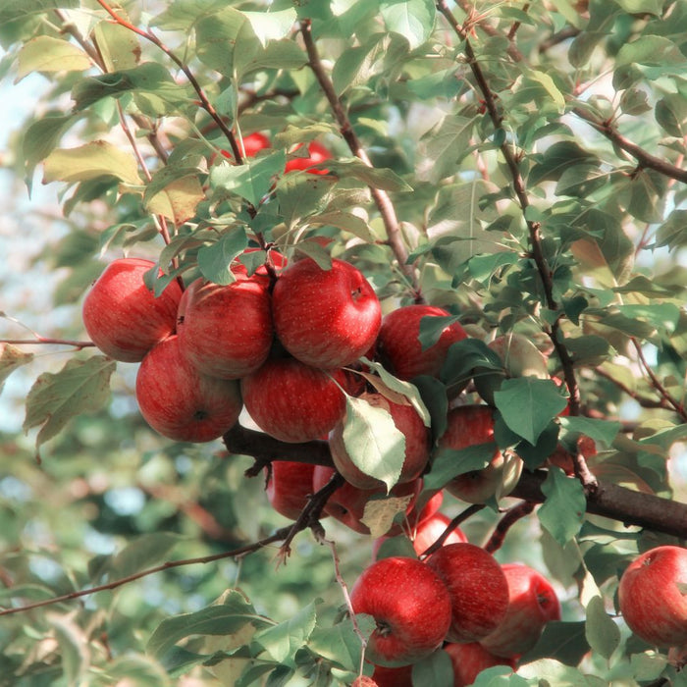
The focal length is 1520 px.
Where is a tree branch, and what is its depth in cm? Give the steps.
Location: (361, 155)
Opposite edges: (300, 22), (420, 300)
Apparent size = sqrt((420 - 300)**2 + (300 - 22)**2) = 303 px
Physical size ~ 24.6 cm
Depth = focal length * physical size / apparent size = 1520 * 24.6 / 303 = 123.4 cm
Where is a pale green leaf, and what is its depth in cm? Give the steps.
Location: (90, 164)
Opposite edges: (44, 164), (136, 163)
Apparent size = sqrt((136 - 44)**2 + (164 - 163)**2) = 92 px
Physical size ~ 6.2 cm
Depth = focal length * physical size / apparent size = 1520 * 6.2 / 92 = 102.4 cm
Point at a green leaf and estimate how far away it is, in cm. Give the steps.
Location: (205, 623)
Opposite edges: (148, 641), (254, 608)
Apparent size = sqrt((254 - 148)**2 + (641 - 608)**2) = 111 px
Physical size ~ 7.2 cm
Depth = focal length * physical size / apparent size = 1520 * 7.2 / 111 = 98.6 cm
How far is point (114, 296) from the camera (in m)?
1.01
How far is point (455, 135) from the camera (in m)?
1.07
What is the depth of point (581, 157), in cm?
109.4
